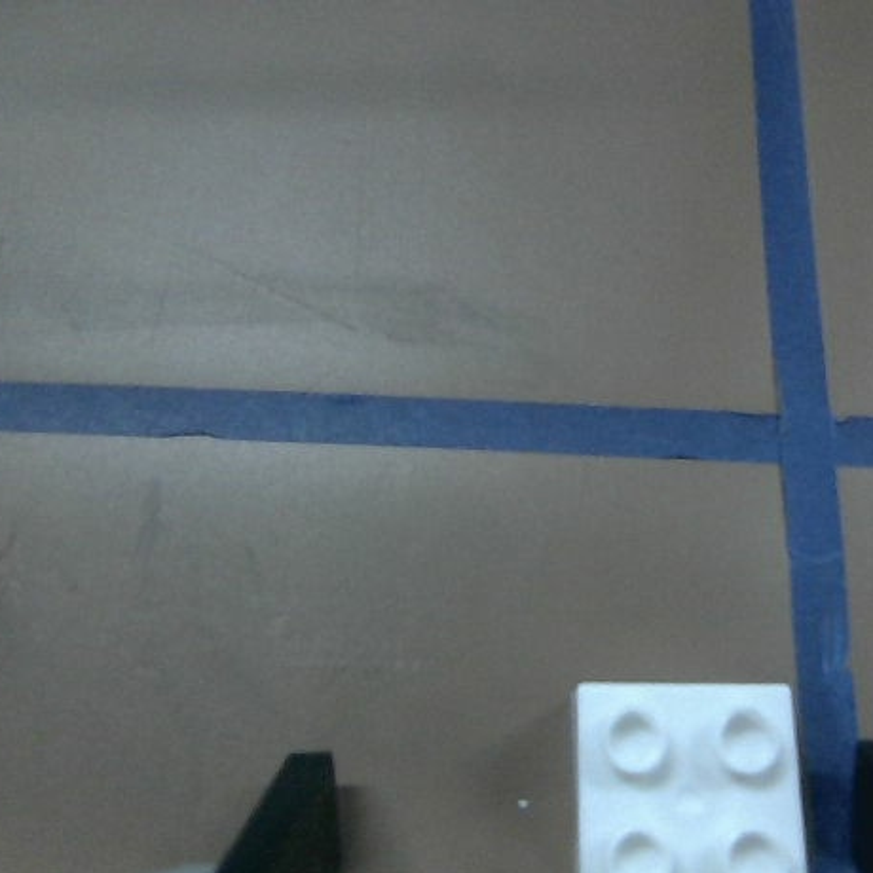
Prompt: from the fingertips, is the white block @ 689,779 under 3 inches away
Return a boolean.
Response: True

